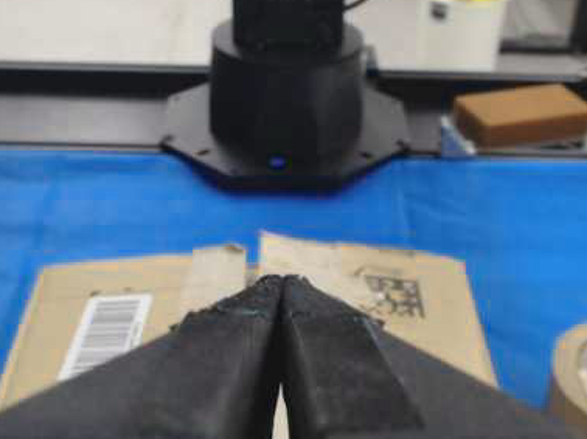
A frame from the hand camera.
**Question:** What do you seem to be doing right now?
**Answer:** I seem to be positioning my gripper over a cardboard box, perhaps to handle or pack it.

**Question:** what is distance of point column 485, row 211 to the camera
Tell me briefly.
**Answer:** I'd estimate 0.748 m.

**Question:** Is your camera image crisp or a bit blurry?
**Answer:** The image is a bit blurry, with soft edges and little fine detail.

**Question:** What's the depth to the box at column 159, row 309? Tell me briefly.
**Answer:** It's roughly 0.444 m from the lens.

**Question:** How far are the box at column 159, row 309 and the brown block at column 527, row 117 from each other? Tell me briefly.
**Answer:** I'd say 0.496 m.

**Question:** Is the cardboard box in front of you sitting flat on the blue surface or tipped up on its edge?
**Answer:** It is sitting flat on the blue surface.

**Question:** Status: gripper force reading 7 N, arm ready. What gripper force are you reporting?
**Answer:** My reported gripper force is 7 N.

